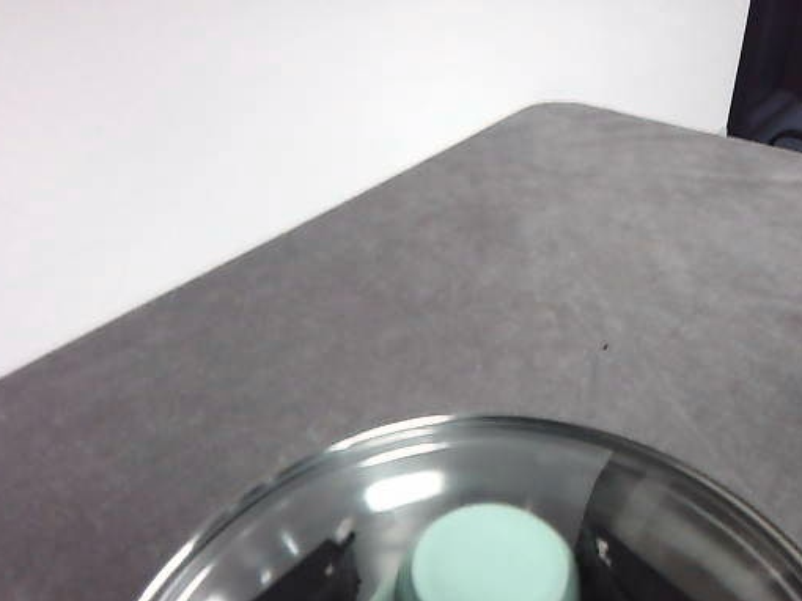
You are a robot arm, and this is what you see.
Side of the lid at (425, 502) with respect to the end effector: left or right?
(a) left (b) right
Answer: a
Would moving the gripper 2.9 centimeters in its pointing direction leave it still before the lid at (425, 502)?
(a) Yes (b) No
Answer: a
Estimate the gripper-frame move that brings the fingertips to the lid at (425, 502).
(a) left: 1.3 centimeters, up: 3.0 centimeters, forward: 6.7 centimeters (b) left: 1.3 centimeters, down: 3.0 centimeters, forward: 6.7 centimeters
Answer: b
